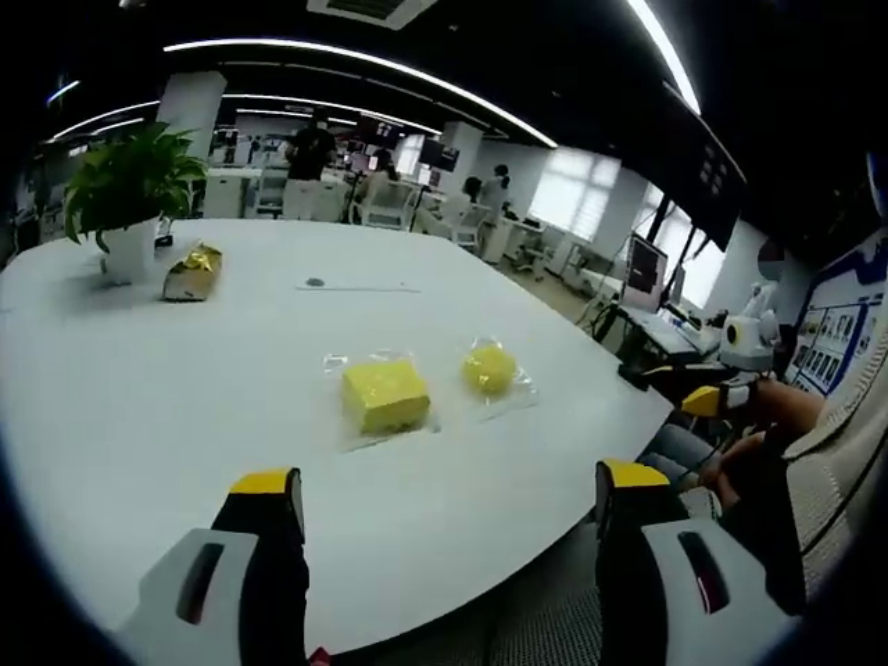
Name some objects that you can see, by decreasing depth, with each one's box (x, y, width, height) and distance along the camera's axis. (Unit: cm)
- white office chair: [516, 226, 49, 56], 456.1 cm
- computer monitor: [418, 139, 41, 33], 335.8 cm
- white office chair: [429, 204, 62, 50], 320.2 cm
- computer monitor: [355, 117, 45, 33], 282.4 cm
- white office chair: [352, 182, 66, 48], 281.0 cm
- white office chair: [255, 168, 32, 51], 235.6 cm
- computer monitor: [622, 234, 45, 78], 84.2 cm
- yellow ball: [462, 345, 54, 50], 42.7 cm
- yellow square block: [343, 359, 87, 75], 30.9 cm

